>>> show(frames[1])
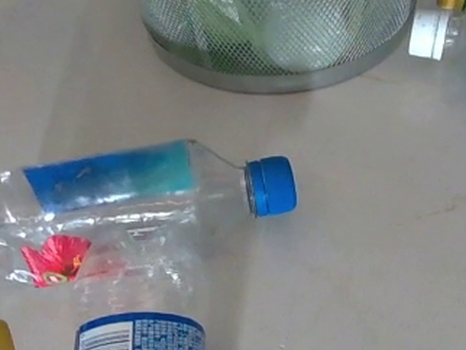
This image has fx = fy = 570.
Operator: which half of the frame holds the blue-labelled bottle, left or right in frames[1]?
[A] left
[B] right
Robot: [A]
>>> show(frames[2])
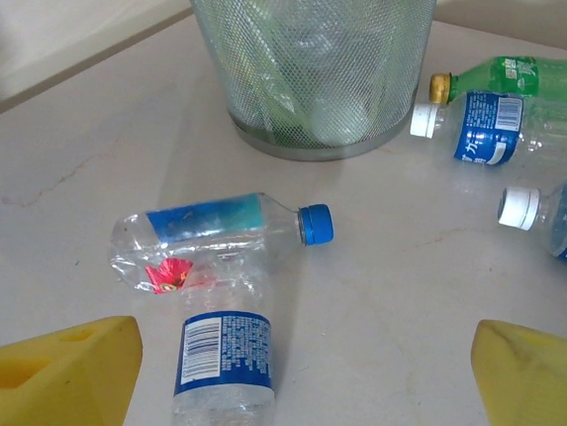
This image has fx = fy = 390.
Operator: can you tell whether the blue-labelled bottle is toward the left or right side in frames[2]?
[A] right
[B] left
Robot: [B]
